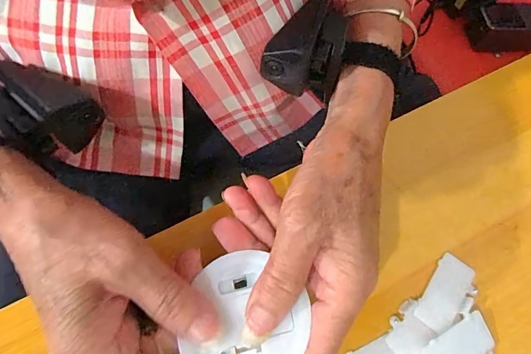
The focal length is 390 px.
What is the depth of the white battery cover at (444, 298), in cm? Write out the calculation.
Endpoints: (463, 262), (428, 327)
Physical size ~ 4.7 cm
Size in pixels = sqrt((463 - 428)**2 + (327 - 262)**2) = 74 px
Depth = focal length * physical size / size in pixels = 390 * 4.7 / 74 = 24.8 cm
